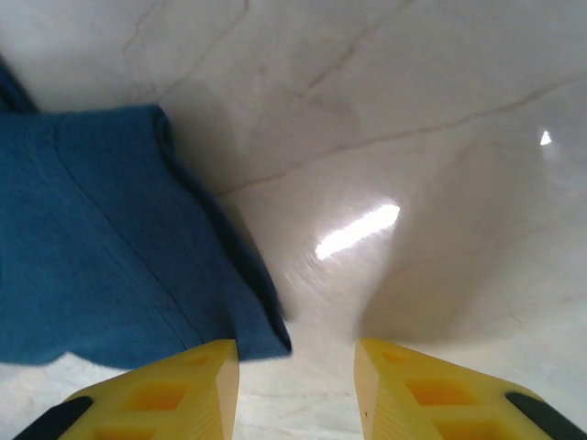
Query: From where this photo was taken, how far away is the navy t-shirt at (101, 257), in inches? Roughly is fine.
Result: 3
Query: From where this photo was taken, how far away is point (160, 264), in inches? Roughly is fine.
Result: 3
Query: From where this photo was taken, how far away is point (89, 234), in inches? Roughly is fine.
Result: 3
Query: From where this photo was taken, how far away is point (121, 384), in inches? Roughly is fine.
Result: 3
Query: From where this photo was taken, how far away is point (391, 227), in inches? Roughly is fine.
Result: 3
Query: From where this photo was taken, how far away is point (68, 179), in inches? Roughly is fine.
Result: 3
